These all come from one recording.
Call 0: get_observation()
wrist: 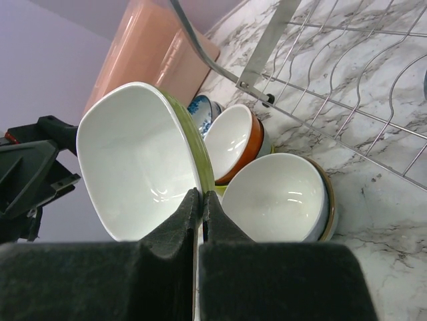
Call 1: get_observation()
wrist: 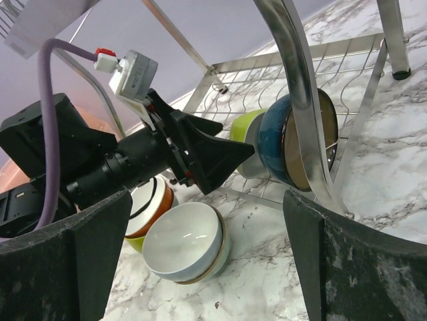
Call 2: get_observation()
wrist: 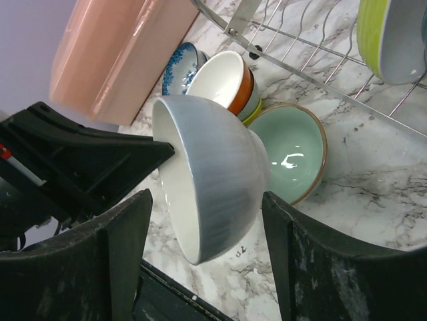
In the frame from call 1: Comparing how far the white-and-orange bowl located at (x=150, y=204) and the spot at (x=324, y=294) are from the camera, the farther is the white-and-orange bowl located at (x=150, y=204).
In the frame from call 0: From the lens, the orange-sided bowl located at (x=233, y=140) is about 16 inches away.
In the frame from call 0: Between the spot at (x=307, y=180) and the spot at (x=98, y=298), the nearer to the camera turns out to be the spot at (x=98, y=298).
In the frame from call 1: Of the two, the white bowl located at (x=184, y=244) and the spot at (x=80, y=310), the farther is the white bowl located at (x=184, y=244).
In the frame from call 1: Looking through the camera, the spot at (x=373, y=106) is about 16 inches away.
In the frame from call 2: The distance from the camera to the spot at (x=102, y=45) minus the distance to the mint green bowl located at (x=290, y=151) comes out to 9 inches.
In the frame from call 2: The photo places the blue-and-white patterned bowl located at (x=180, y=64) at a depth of 19 inches.
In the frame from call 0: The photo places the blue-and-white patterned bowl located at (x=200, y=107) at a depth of 20 inches.
